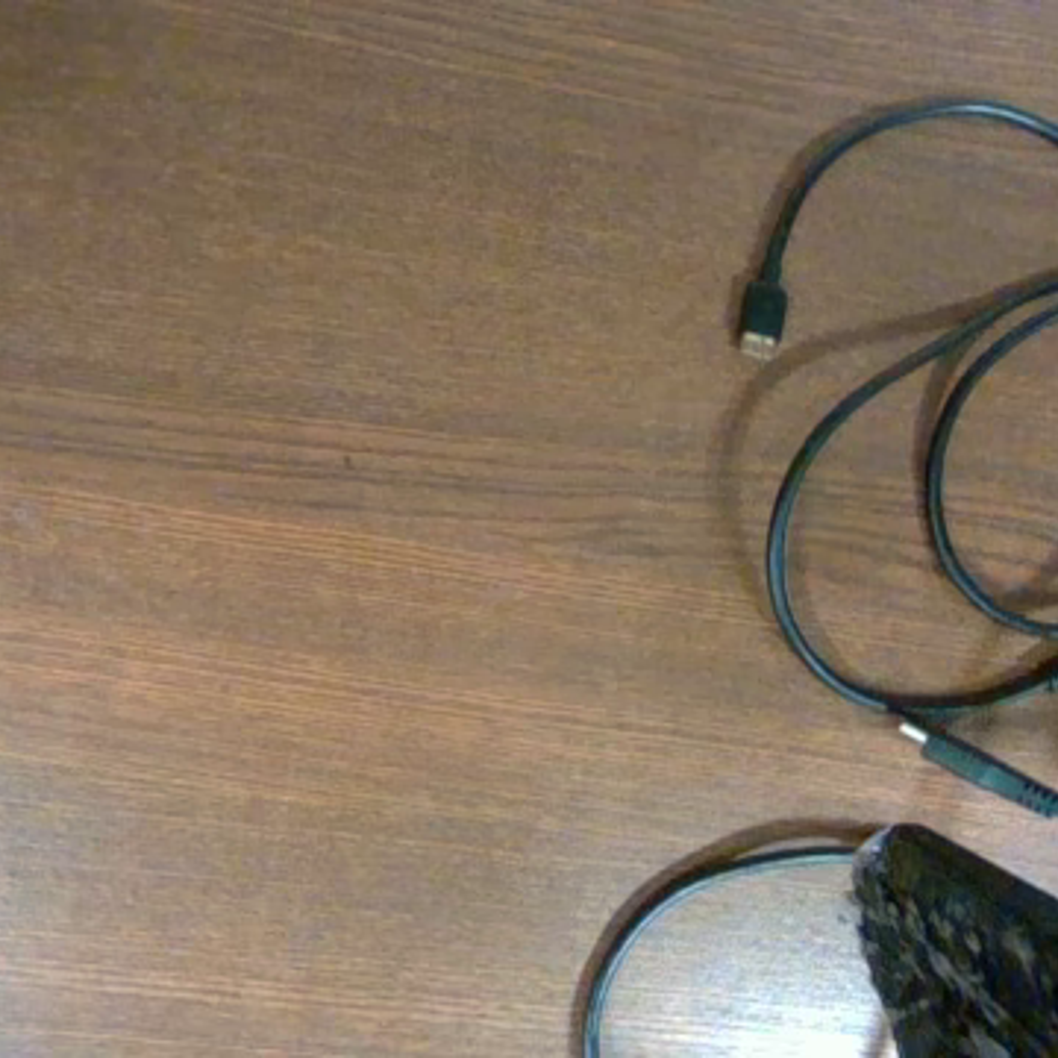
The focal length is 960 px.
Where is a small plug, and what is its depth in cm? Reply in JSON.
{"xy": [765, 298], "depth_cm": 35.1}
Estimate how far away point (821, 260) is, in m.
0.36
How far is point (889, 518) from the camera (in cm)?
35.2
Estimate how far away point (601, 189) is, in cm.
35.6
